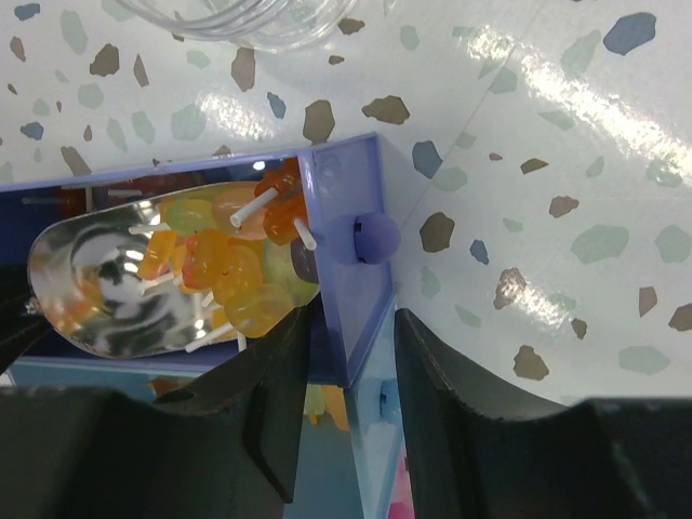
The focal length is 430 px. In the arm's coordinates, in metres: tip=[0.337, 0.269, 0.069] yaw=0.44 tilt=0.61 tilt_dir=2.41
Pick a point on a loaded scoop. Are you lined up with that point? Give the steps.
Loaded scoop: at (97, 287)
Spot straight below the gripper: (350, 317)
Error right in the picture ≈ -0.100 m
Error up in the picture ≈ 0.003 m
Picture right, in the arm's axes = (cos(yaw), sin(yaw)) = (cos(0.44), sin(0.44)) = (0.905, 0.426)
Picture up, in the arm's axes = (-sin(yaw), cos(yaw)) = (-0.426, 0.905)
Move = error right × picture right + error up × picture up = -0.100 × (0.905, 0.426) + 0.003 × (-0.426, 0.905) = (-0.092, -0.040) m
Goal = tip + move = (0.337, 0.269) + (-0.092, -0.040) = (0.245, 0.229) m
Distance to move = √((-0.092)² + (-0.040)²) = 0.100 m
Lined up (within 0.02 m)? 0.100 ≥ 0.02, so no
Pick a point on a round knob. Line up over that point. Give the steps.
Round knob: at (373, 236)
Spot straight below the gripper: (350, 317)
Error right in the picture ≈ 0.006 m
Error up in the picture ≈ 0.027 m
Picture right, in the arm's axes = (cos(yaw), sin(yaw)) = (cos(0.44), sin(0.44)) = (0.905, 0.426)
Picture up, in the arm's axes = (-sin(yaw), cos(yaw)) = (-0.426, 0.905)
Move = error right × picture right + error up × picture up = 0.006 × (0.905, 0.426) + 0.027 × (-0.426, 0.905) = (-0.006, 0.027) m
Goal = tip + move = (0.337, 0.269) + (-0.006, 0.027) = (0.331, 0.296) m
Distance to move = √((-0.006)² + 0.027²) = 0.028 m
Lined up to begin with (within 0.02 m)? 0.028 ≥ 0.02, so no
